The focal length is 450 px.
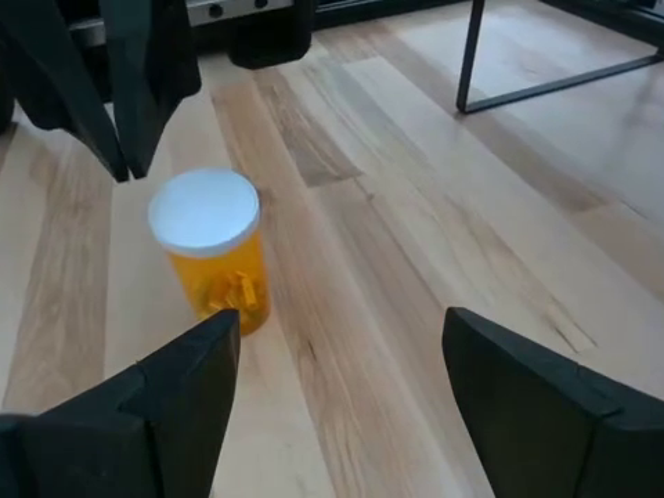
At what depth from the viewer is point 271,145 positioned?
1.126ft

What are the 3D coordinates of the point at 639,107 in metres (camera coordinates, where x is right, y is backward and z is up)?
(0.234, -0.356, 0.108)

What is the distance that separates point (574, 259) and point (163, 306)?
8.67 inches

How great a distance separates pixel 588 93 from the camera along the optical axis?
37.7 cm

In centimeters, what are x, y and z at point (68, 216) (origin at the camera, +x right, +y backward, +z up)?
(-18.0, -29.3, 2.2)

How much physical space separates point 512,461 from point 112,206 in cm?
29.3

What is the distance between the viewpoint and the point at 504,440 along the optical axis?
81 millimetres

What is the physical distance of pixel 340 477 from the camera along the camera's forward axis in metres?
0.170

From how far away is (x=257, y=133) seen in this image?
358mm

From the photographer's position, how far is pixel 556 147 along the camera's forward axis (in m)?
0.322

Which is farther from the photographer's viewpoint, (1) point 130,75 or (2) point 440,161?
(2) point 440,161

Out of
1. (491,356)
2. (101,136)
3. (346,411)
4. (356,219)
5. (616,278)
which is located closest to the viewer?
(491,356)

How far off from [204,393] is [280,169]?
25.7 cm

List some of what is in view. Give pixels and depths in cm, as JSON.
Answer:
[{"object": "orange bottle", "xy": [210, 263], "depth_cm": 18.1}]

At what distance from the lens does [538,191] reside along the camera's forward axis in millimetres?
288

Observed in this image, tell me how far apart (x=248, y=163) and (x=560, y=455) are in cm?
29.2

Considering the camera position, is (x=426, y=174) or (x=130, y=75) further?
(x=426, y=174)

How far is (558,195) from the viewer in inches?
11.21
